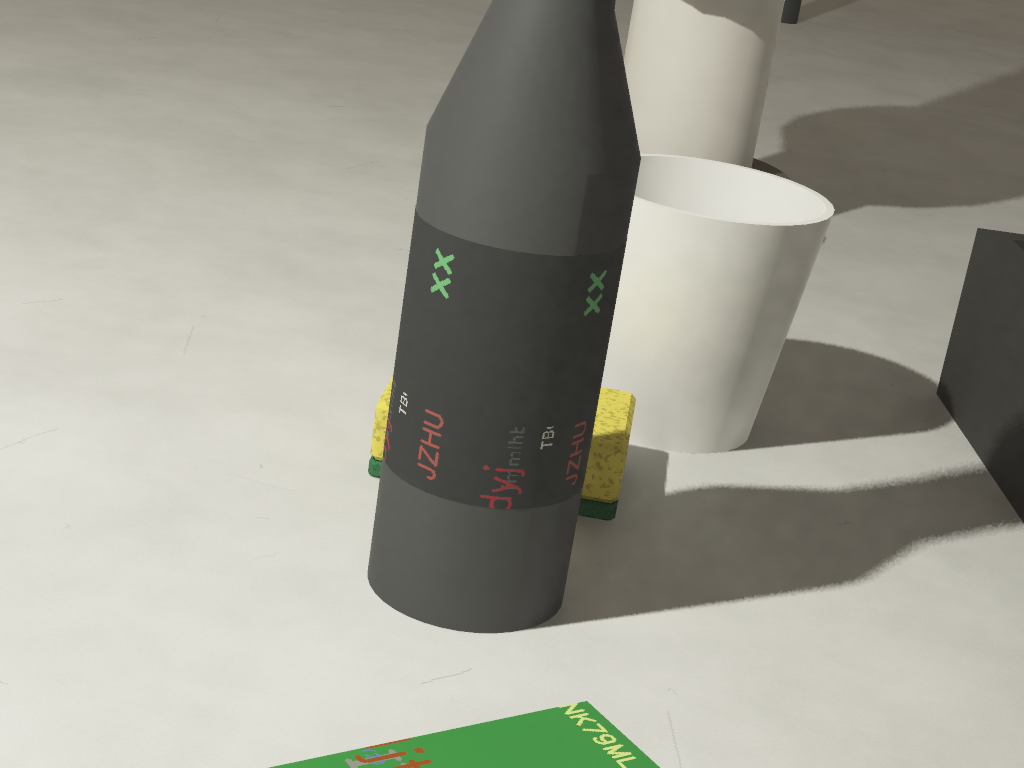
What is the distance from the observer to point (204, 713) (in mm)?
456

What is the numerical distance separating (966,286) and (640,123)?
0.23 metres

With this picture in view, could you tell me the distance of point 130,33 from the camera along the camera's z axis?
1231 mm

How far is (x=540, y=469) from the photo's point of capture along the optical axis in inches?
19.74

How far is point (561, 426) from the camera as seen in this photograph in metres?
0.50

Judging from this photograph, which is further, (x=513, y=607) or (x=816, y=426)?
(x=816, y=426)

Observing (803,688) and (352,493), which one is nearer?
(803,688)

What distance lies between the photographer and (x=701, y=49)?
895 millimetres

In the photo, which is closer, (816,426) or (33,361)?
(33,361)

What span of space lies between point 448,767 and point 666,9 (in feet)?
1.81

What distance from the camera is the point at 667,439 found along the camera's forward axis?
665 millimetres

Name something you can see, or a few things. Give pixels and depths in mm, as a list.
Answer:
- cup [708,297]: 636 mm

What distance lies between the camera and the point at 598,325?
496mm

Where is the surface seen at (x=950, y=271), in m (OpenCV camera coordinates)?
(0.237, -0.061, 0.965)

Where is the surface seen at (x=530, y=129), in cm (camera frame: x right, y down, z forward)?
(0.5, -6.6, 46.7)

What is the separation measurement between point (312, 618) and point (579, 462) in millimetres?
88

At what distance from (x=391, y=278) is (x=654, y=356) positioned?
19.6 cm

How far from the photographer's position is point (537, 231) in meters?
0.47
